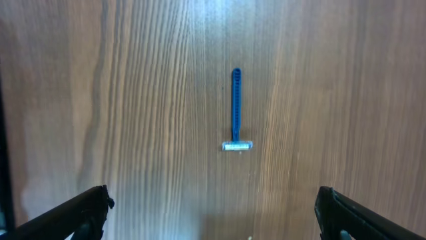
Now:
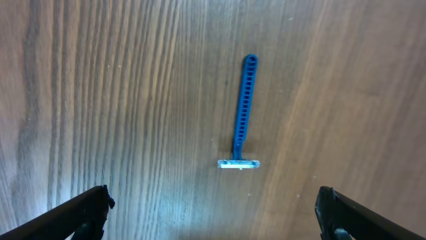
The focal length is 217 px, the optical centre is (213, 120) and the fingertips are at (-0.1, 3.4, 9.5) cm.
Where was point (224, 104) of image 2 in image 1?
[223, 103]
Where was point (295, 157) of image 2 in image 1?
[280, 140]
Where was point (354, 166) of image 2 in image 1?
[328, 144]
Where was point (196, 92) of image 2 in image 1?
[202, 97]
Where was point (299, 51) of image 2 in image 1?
[269, 63]
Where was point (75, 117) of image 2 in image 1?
[123, 119]
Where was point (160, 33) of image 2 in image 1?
[177, 60]
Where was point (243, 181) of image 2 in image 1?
[243, 162]
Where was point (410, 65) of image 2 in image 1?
[350, 66]
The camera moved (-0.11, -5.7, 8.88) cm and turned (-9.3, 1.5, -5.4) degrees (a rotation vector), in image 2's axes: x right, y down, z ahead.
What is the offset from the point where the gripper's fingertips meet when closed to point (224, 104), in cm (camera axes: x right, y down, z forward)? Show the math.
Match in image 1: (223, 103)
Lens distortion: small
Corrected for the turn = (223, 103) rotated by (9.3, -1.5, 5.4) degrees = (221, 68)
Parallax in y = 68 - 104 = -36 px
Pixels from centre = 68 - 120 = -52 px
Depth = (focal length * move down - pixels from centre * move ahead) / parallax = (217 * (-5.7) - (-52) * 8.88) / (-36) = (-1236.9 - (-461.76)) / (-36) = -775.14 / (-36) = 21.5 cm
Right of the camera = (x - centre x) * depth / focal length = (224 - 213) * 21.5 / 217 = 1.1 cm
Down from the camera = (y - centre y) * depth / focal length = (104 - 120) * 21.5 / 217 = -1.6 cm
From the fingertips = (right, down, depth) - fingertips = (1.1, -1.6, 21.5) - (-0.1, 3.4, 9.5) = (1.2, -5.0, 12.0) cm
If I closed now, would that point be between the fingertips? no
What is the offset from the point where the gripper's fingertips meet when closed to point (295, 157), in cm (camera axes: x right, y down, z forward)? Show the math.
Match in image 1: (280, 140)
Lens distortion: small
Corrected for the turn = (280, 140) rotated by (9.3, -1.5, 5.4) degrees = (273, 111)
Parallax in y = 111 - 157 = -46 px
Pixels from centre = 111 - 120 = -9 px
Depth = (focal length * move down - pixels from centre * move ahead) / parallax = (217 * (-5.7) - (-9) * 8.88) / (-46) = (-1236.9 - (-79.92)) / (-46) = -1156.98 / (-46) = 25.2 cm
Right of the camera = (x - centre x) * depth / focal length = (295 - 213) * 25.2 / 217 = 9.5 cm
Down from the camera = (y - centre y) * depth / focal length = (157 - 120) * 25.2 / 217 = 4.3 cm
From the fingertips = (right, down, depth) - fingertips = (9.5, 4.3, 25.2) - (-0.1, 3.4, 9.5) = (9.6, 0.9, 15.7) cm
If I closed now, would that point be between the fingertips? no
